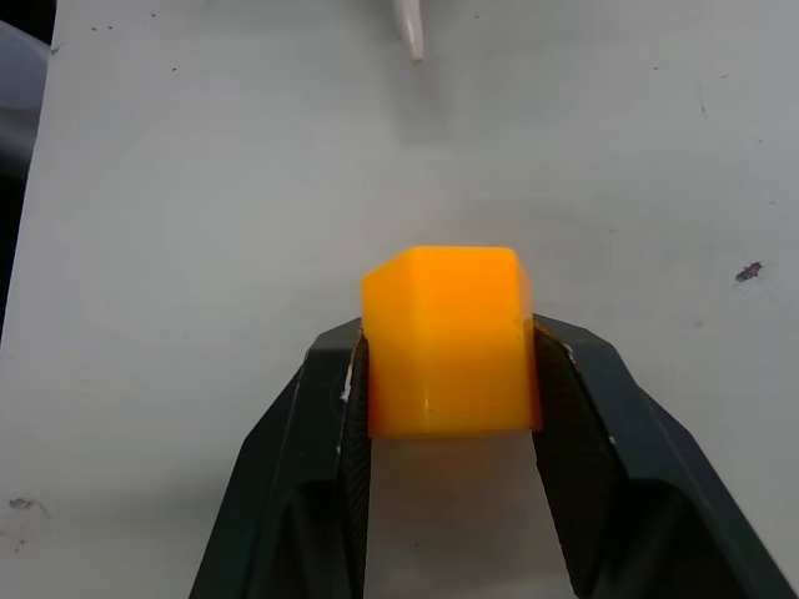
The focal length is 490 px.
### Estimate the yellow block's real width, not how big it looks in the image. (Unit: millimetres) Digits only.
27

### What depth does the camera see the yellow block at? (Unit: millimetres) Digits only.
78

